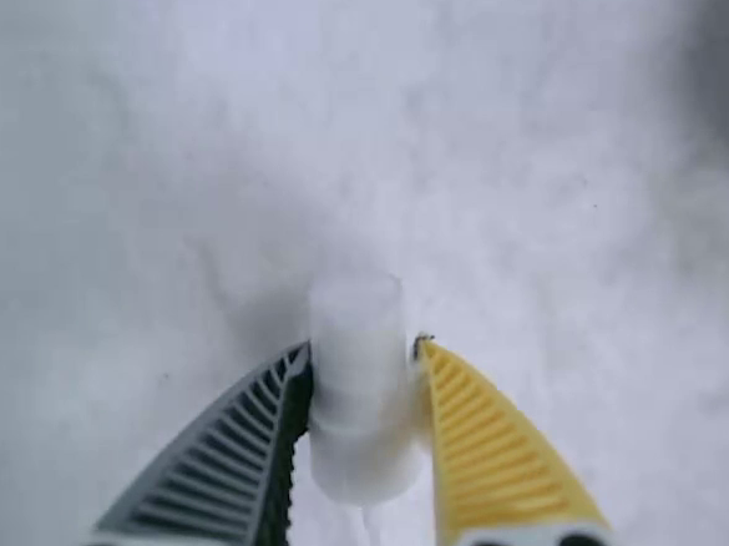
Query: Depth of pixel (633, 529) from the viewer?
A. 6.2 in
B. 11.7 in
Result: A.
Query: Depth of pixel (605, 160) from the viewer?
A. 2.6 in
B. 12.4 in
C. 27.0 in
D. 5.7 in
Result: D.
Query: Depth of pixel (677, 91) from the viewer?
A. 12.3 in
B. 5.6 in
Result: B.
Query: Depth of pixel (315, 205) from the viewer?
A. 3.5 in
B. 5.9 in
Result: B.
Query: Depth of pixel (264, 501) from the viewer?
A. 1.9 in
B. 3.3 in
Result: B.
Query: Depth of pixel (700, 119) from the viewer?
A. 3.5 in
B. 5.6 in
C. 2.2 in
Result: B.
